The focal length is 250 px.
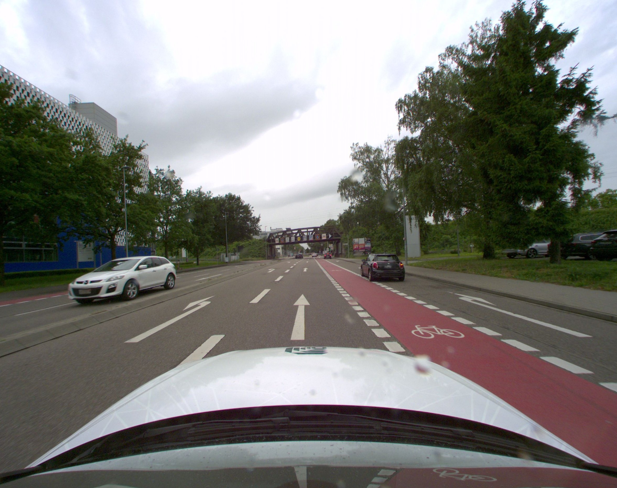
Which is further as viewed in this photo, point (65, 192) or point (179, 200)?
point (179, 200)

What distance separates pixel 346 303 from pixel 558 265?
9715 millimetres

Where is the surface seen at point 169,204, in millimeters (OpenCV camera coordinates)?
(-19071, -5312, 34188)

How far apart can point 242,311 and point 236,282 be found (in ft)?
23.3

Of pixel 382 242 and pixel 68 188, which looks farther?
pixel 382 242

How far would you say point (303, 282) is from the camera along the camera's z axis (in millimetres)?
12825

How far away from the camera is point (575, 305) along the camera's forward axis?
638 cm

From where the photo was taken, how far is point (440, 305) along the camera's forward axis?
7.11m

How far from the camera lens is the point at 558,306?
6.62m

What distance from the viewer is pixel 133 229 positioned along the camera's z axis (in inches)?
984

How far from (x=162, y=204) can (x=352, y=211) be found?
91.7ft

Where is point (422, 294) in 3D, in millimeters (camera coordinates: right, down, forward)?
(3961, 1741, 8984)

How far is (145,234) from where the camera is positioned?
31.2 meters

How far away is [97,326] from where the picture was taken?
18.0 ft

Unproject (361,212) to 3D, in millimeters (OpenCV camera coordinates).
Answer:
(7420, -4340, 36272)

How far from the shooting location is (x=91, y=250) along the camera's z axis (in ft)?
95.8

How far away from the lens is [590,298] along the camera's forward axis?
6895 millimetres

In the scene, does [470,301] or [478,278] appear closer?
[470,301]

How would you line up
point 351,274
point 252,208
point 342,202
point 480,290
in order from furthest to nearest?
point 252,208 > point 342,202 > point 351,274 > point 480,290

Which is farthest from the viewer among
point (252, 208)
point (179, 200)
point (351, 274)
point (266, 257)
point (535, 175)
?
point (266, 257)

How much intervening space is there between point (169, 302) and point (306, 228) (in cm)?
6619

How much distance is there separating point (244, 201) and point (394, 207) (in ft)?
116

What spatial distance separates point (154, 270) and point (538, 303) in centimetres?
1350
